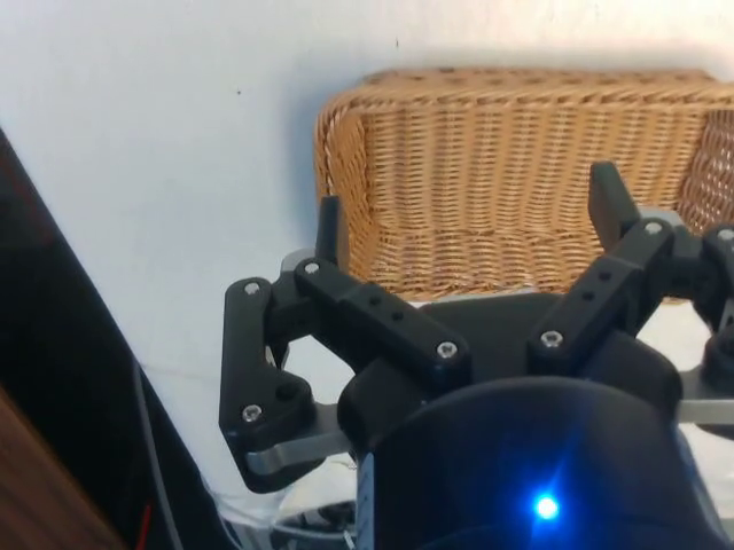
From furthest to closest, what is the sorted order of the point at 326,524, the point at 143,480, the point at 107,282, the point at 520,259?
the point at 143,480 > the point at 326,524 > the point at 107,282 > the point at 520,259

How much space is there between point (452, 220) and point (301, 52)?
0.173 metres

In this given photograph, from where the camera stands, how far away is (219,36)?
1.495 ft

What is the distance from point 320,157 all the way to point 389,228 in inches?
5.10

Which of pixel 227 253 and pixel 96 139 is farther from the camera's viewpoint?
pixel 227 253

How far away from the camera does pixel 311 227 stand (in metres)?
0.571

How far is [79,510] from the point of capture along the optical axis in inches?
39.50

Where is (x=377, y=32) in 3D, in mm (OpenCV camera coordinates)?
(5, -165, 452)

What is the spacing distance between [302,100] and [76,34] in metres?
0.150

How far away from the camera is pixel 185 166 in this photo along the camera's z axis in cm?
53.0

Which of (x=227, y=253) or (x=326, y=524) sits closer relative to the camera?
(x=227, y=253)

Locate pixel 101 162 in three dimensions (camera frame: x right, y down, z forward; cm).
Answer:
(-20.2, -9.5, 52.9)

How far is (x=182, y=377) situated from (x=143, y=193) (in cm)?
24.0

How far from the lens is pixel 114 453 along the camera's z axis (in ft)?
3.588

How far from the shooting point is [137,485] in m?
1.161

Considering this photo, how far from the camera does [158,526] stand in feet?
3.767

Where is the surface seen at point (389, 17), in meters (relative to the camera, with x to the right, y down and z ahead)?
(0.013, -0.172, 0.445)

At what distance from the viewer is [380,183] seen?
0.520m

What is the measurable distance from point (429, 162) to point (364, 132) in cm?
5.3

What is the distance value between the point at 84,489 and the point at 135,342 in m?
0.462

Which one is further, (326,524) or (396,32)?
(326,524)

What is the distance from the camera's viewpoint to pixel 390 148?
0.496m

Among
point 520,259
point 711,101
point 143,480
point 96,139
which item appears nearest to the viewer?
point 711,101
